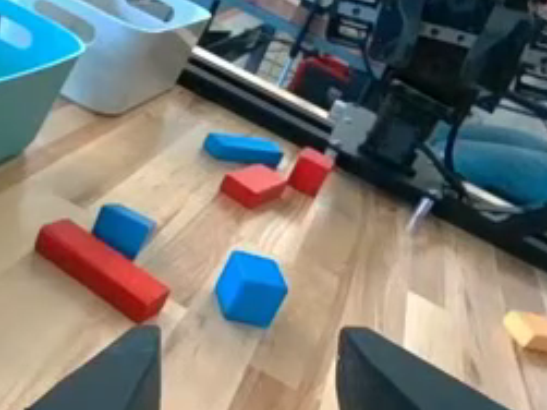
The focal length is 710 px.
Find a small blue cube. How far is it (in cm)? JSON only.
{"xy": [251, 288], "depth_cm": 39.9}
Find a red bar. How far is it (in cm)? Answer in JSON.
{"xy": [88, 258], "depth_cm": 37.7}
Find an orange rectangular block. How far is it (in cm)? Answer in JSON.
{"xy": [543, 334], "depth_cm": 53.4}
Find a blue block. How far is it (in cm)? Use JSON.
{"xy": [227, 147], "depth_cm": 61.0}
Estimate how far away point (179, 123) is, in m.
0.65
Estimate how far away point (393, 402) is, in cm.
8.6
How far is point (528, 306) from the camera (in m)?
0.60
